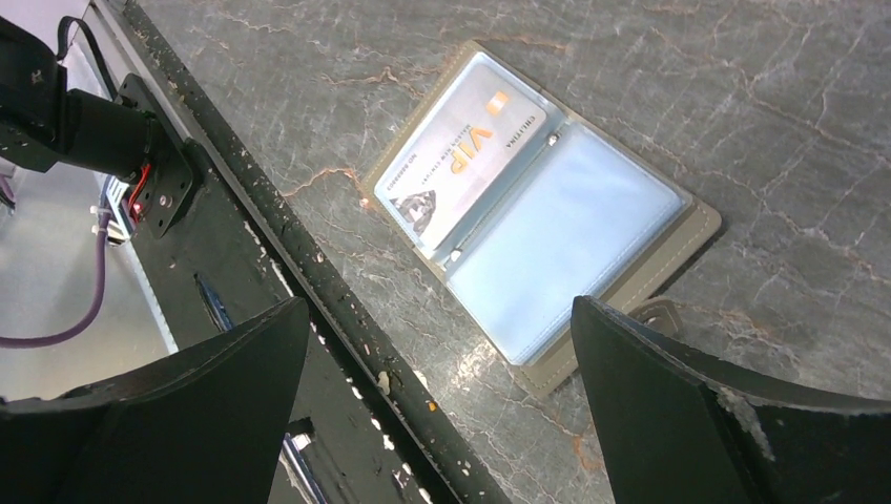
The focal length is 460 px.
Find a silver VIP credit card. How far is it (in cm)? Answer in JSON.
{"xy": [483, 120], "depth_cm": 22.3}
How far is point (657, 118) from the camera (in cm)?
19.2
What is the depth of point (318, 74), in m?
0.314
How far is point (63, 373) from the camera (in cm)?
45.3
